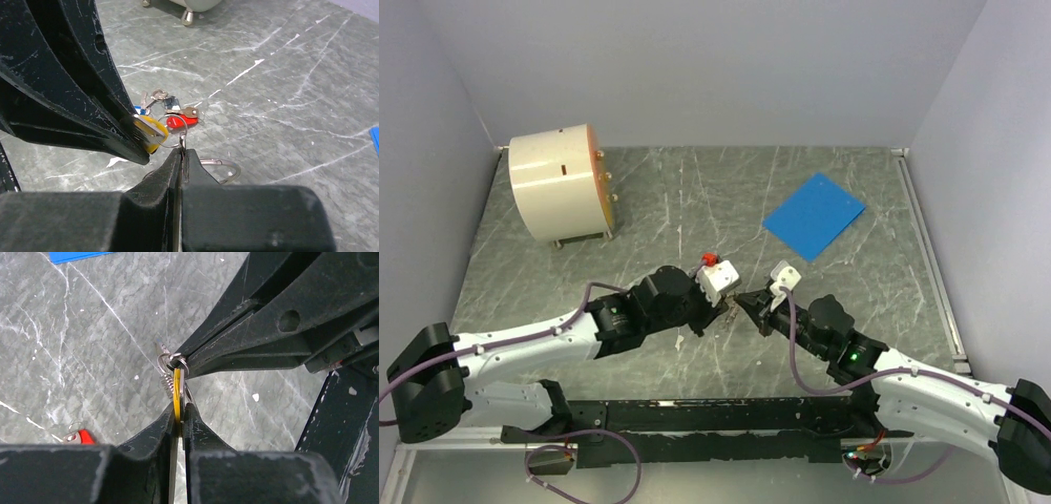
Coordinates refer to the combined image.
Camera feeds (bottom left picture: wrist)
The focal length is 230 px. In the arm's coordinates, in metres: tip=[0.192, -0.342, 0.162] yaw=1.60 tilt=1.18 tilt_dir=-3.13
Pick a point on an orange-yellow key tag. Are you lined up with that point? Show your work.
Orange-yellow key tag: pixel (177, 389)
Going straight down, the gripper lands at: (182, 406)
Gap right in the picture ≈ -0.002 m
Gap up in the picture ≈ 0.001 m
Picture right, in the arm's axes = (cos(yaw), sin(yaw)) = (cos(1.60), sin(1.60)) = (-0.029, 1.000)
Picture up, in the arm's axes = (-sin(yaw), cos(yaw)) = (-1.000, -0.029)
Move = gap right × picture right + gap up × picture up = -0.002 × (-0.029, 1.000) + 0.001 × (-1.000, -0.029) = (-0.001, -0.002) m
Target = tip + move = (0.192, -0.342) + (-0.001, -0.002) = (0.191, -0.344) m
Distance to move = √((-0.001)² + (-0.002)²) = 0.002 m
Lined up (within 0.02 m)? 0.002 < 0.02, so yes
